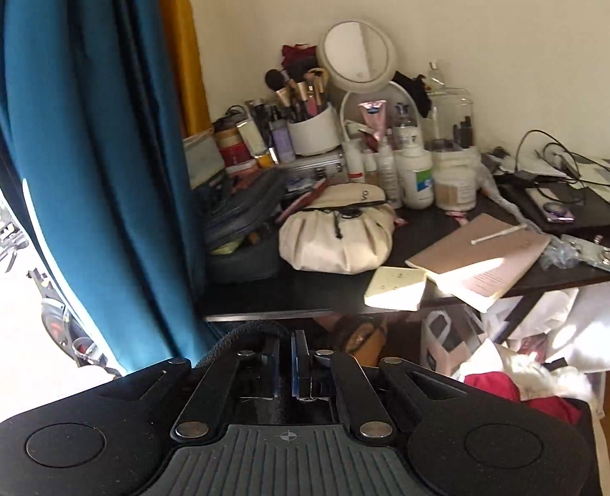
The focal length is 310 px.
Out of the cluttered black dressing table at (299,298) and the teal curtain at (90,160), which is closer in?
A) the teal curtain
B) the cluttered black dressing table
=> A) the teal curtain
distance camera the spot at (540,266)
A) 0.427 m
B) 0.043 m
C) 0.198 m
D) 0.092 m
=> A) 0.427 m
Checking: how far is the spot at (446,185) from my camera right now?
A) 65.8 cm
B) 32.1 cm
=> A) 65.8 cm
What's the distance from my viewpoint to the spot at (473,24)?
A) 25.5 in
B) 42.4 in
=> A) 25.5 in
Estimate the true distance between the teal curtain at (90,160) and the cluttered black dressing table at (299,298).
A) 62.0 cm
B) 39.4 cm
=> B) 39.4 cm
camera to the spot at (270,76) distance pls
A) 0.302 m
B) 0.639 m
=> B) 0.639 m
